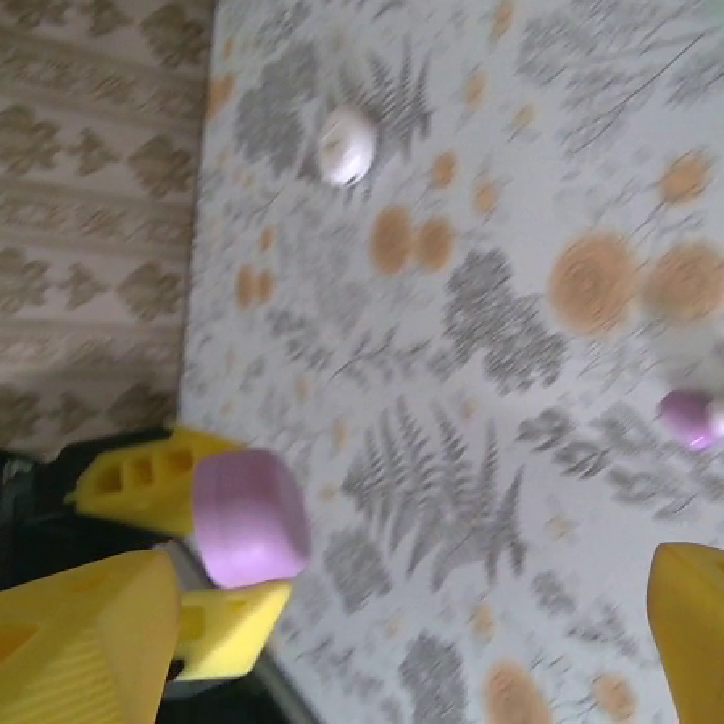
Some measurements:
[request] Relative to the earbud near (700, 418), is the camera's pointing error a leftward one?
[reply] yes
[request] Is it true that the earbud near (700, 418) is anywhere but the left half of the image?
[reply] yes
